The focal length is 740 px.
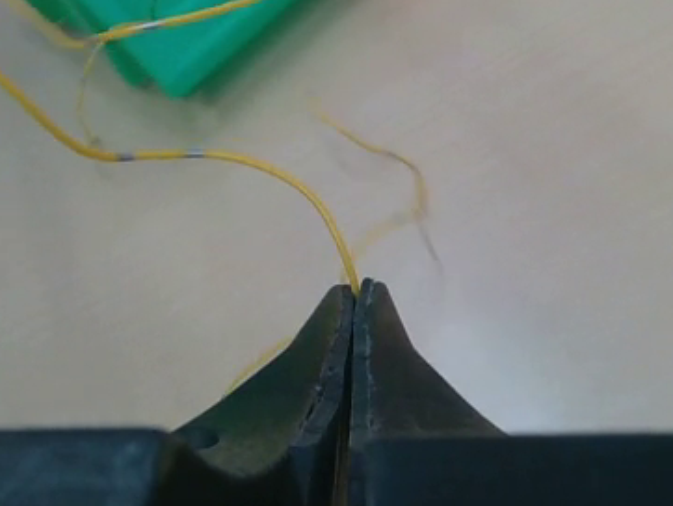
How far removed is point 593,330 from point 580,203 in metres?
0.048

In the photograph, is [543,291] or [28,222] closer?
[543,291]

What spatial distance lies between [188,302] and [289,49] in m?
0.132

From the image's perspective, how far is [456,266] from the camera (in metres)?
0.257

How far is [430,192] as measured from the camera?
0.276 metres

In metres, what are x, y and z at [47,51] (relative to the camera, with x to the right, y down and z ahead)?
(-0.158, -0.110, 0.404)

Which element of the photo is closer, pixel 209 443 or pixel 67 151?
pixel 209 443

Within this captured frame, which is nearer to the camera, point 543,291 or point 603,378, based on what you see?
point 603,378

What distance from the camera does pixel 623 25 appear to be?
0.289m

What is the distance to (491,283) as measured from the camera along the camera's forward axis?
249mm

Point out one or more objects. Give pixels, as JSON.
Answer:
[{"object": "yellow wire", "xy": [205, 157]}]

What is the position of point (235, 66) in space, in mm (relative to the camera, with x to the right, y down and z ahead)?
(-48, -89, 348)

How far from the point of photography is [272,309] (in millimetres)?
272

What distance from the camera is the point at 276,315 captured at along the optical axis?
10.63 inches

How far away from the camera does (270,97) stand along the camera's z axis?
330 mm

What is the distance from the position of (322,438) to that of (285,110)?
0.857 feet

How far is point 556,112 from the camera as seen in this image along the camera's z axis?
27.7cm

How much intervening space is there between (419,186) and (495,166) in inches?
1.18
